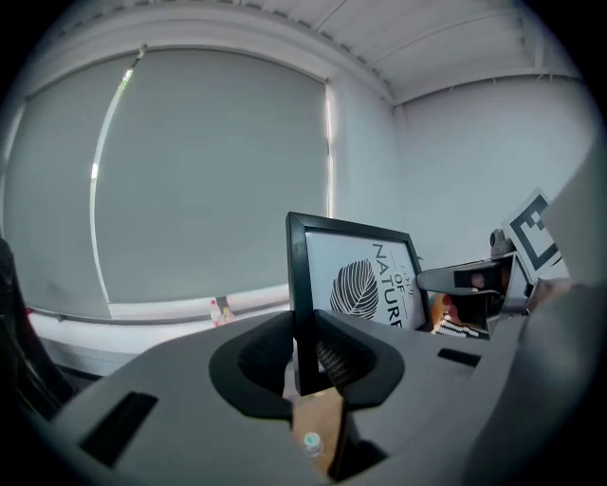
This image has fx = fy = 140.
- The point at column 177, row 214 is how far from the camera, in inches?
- Roughly 31.9 inches.
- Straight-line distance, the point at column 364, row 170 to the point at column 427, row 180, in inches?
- They're about 43.2 inches apart.
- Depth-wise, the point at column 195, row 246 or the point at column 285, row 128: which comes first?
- The nearer one is the point at column 195, row 246.
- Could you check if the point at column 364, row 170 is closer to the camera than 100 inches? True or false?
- true
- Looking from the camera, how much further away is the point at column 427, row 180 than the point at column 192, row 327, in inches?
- The point at column 427, row 180 sits 25.9 inches further back.
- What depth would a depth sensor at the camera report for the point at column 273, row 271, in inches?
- 47.8 inches.
